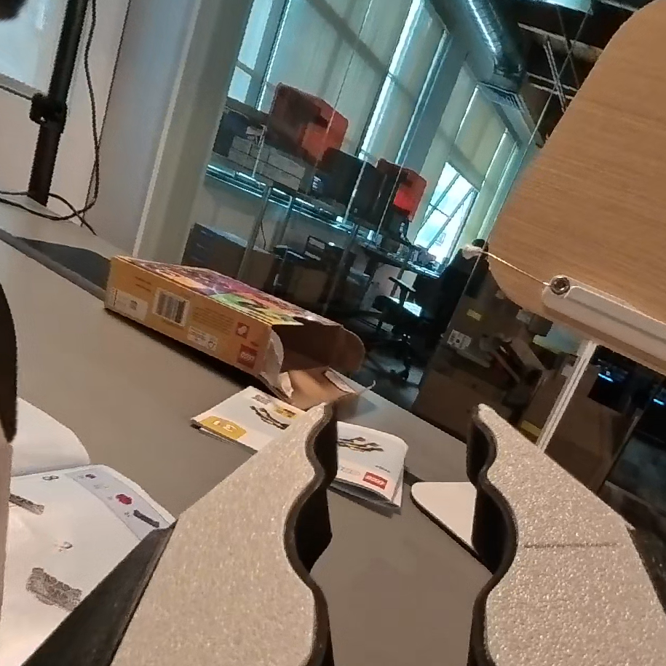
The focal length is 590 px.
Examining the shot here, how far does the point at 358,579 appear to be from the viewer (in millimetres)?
269

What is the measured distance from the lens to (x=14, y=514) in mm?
221

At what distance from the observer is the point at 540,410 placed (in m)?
2.692

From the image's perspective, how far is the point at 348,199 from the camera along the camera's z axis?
5.087 metres

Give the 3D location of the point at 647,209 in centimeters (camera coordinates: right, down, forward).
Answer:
(20.2, -7.5, 37.6)

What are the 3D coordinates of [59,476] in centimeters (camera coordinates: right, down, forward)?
(-11.4, 6.4, 25.8)

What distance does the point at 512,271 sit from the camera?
408 mm

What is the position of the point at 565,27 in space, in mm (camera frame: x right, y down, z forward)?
(1902, -2333, 5118)

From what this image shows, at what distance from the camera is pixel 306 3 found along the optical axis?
4.745 meters

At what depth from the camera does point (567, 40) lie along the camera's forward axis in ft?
17.234

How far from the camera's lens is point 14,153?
3.352m

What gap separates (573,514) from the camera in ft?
0.291
